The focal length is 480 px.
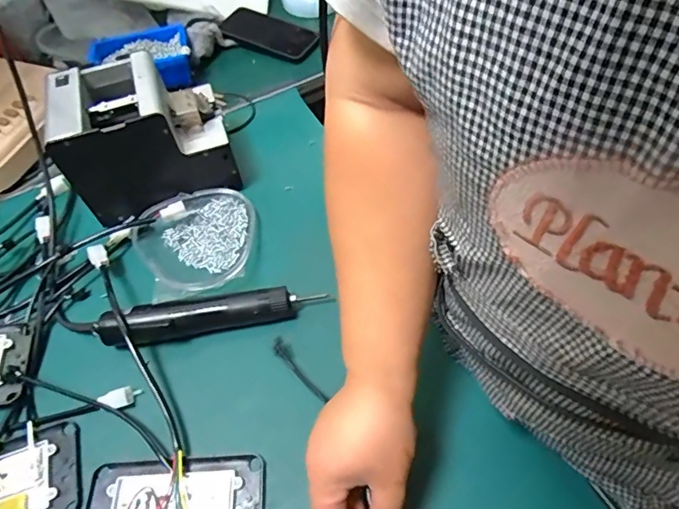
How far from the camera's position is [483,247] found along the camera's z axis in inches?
10.64

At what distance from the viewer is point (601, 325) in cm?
22.9

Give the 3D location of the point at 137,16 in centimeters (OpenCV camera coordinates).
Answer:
(-36.5, -43.0, 87.1)

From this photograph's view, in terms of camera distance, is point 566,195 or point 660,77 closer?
point 660,77

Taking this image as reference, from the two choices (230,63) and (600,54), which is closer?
(600,54)

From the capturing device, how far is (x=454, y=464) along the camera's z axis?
17.37 inches

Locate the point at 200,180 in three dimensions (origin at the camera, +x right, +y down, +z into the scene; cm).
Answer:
(-17.2, -9.1, 59.6)

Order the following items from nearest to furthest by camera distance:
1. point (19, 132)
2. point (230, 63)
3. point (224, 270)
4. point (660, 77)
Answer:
point (660, 77) < point (224, 270) < point (19, 132) < point (230, 63)

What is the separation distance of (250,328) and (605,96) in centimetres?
42.3

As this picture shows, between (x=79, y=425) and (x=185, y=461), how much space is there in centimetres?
11.8

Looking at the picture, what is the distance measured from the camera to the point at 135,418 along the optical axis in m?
0.475

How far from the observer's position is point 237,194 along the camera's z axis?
60.7cm

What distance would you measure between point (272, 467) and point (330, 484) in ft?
0.426

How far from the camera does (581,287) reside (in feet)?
0.733

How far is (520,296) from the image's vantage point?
0.269 metres

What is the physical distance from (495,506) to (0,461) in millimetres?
454

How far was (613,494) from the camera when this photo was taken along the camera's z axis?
0.397 metres

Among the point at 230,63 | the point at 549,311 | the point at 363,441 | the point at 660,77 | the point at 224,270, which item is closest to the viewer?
the point at 660,77

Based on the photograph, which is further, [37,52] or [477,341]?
[37,52]

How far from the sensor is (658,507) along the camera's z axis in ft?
1.252

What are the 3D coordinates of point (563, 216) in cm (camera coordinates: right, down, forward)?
(9.4, -1.6, 20.5)

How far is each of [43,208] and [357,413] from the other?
53.5 cm

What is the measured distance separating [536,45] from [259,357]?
40.4 cm
